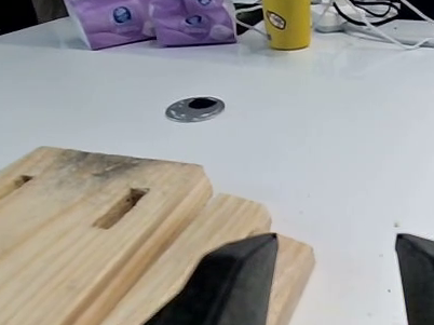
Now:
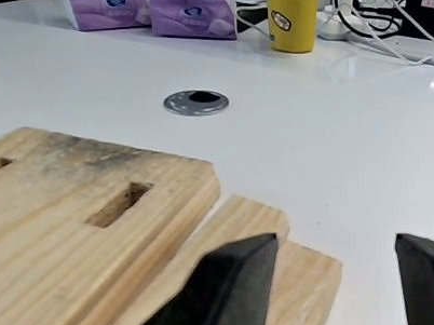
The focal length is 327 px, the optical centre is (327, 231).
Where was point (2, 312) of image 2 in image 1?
[25, 302]
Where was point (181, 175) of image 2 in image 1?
[174, 178]
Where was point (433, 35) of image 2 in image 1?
[431, 16]
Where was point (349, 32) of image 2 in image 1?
[345, 23]
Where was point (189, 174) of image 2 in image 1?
[181, 177]
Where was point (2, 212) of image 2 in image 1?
[25, 221]
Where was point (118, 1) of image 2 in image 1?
[124, 18]
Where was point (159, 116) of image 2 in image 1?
[160, 125]
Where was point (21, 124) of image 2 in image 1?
[42, 143]
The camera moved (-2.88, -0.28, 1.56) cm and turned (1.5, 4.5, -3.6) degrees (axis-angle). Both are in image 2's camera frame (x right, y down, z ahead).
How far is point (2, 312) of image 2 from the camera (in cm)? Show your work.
Match in image 1: (25, 302)
Lens distortion: small
Without the rotation = (25, 302) rotated by (-1.5, -4.5, 3.6) degrees = (-33, 296)
Disparity in x = -33 − 2 = -35 px
Pixels from centre = -33 − 327 = -360 px
Depth = (focal length × move right − pixels from centre × move ahead) / disparity = (327 × (-2.88) − (-360) × 1.56) / (-35) = (-941.76 − (-561.6)) / (-35) = -380.16 / (-35) = 10.9 cm
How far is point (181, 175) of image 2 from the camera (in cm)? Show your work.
Match in image 1: (174, 178)
Lens distortion: small
Without the rotation = (174, 178) rotated by (-1.5, -4.5, 3.6) degrees = (146, 174)
Disparity in x = 146 − 181 = -35 px
Pixels from centre = 146 − 327 = -181 px
Depth = (focal length × move right − pixels from centre × move ahead) / disparity = (327 × (-2.88) − (-181) × 1.56) / (-35) = (-941.76 − (-282.36)) / (-35) = -659.4 / (-35) = 18.8 cm
